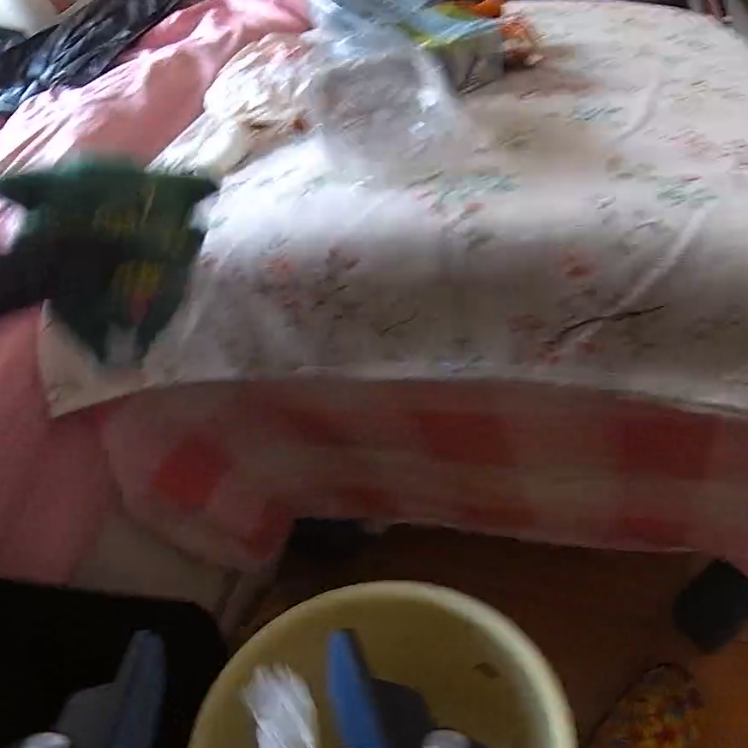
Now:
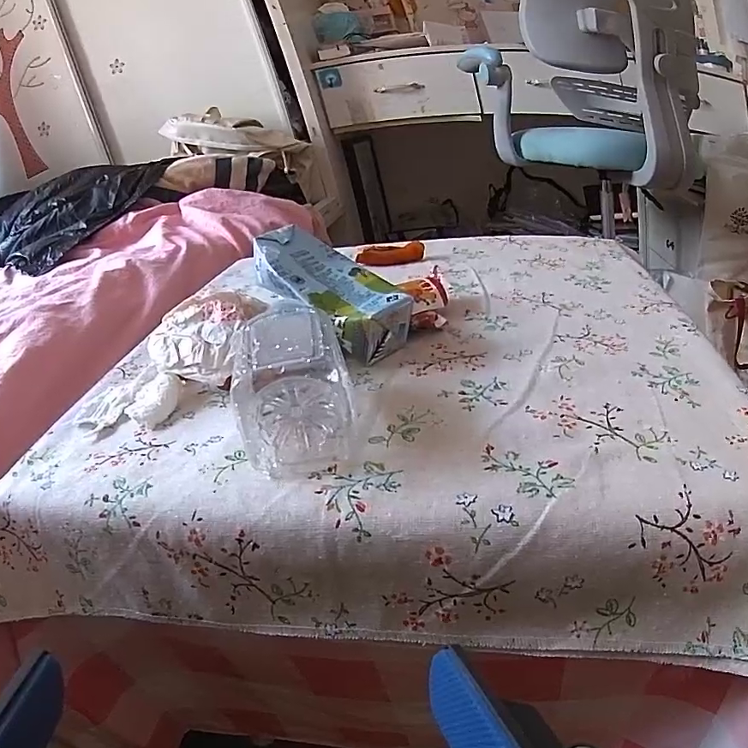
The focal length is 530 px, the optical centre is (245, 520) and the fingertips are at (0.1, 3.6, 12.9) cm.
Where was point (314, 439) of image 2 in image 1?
[409, 149]
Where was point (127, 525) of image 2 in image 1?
[201, 266]
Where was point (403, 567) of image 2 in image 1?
[532, 280]
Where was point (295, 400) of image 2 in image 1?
[381, 114]
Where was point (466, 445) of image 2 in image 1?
[588, 156]
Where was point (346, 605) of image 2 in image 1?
[467, 332]
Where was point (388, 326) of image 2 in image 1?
[477, 52]
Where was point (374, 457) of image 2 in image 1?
[483, 165]
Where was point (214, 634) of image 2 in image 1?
[316, 389]
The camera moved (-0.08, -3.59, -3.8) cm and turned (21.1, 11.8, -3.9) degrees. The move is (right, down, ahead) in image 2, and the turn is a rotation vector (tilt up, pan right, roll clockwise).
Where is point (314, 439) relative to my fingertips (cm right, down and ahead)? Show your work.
In image 1: (409, 149)
Lens distortion: too large to triangulate
Depth ≈ 26.3 cm
Right of the camera = (x - centre x) * depth / focal length = (314 - 245) * 26.3 / 530 = 3.4 cm
Down from the camera = (y - centre y) * depth / focal length = (439 - 520) * 26.3 / 530 = -4.0 cm
Offset = (right, down, depth) - fingertips = (3.4, -4.0, 26.3) - (0.1, 3.6, 12.9) = (3.3, -7.6, 13.4) cm
Between the fingers? no
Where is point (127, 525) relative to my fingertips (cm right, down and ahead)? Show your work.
In image 1: (201, 266)
Lens distortion: too large to triangulate
Depth ≈ 28.0 cm
Right of the camera ≈ -6.4 cm
Down from the camera ≈ 0.3 cm
Offset = (right, down, depth) - fingertips = (-6.4, 0.3, 28.0) - (0.1, 3.6, 12.9) = (-6.5, -3.3, 15.1) cm
Between the fingers? no
